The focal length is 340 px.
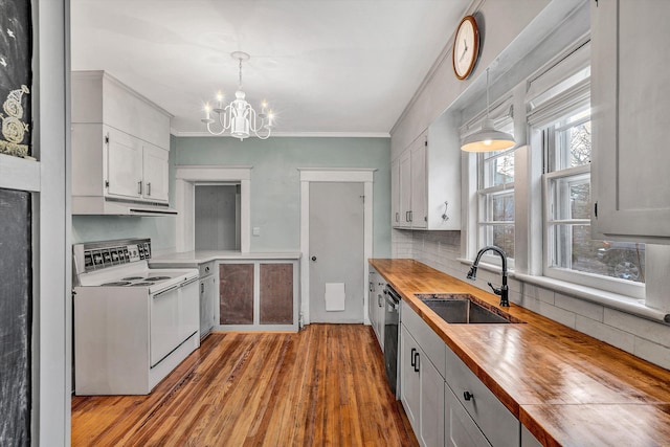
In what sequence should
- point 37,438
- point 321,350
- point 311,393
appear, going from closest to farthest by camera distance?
point 37,438, point 311,393, point 321,350

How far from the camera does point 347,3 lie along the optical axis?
1928 mm

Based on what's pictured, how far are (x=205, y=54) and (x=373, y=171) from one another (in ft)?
8.81

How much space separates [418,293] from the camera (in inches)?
91.1

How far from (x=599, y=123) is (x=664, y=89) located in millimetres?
197

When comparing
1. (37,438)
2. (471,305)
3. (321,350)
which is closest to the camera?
(37,438)

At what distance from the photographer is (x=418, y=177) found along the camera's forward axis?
3.25m

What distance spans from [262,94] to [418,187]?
1755 millimetres

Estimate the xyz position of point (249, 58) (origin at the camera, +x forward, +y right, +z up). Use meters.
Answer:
(2.57, -0.64, 1.24)

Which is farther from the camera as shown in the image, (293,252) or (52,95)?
(293,252)

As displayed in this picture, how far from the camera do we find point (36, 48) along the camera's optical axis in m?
0.73

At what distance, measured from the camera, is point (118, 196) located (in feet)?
10.0

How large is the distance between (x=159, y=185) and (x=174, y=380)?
201 cm

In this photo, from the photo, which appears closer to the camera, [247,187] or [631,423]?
[631,423]

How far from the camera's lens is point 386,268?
3.66 meters

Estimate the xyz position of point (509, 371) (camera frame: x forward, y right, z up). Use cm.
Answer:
(112, 57, -48)

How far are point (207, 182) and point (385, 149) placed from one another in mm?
2554

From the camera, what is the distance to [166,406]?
2.60 metres

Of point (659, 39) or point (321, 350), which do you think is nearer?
point (659, 39)

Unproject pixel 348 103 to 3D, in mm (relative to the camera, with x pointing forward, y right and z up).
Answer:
(3518, 134, 1237)

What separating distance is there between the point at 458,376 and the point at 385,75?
7.78ft

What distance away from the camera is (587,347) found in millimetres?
1338

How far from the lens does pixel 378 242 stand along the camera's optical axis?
4.71 meters
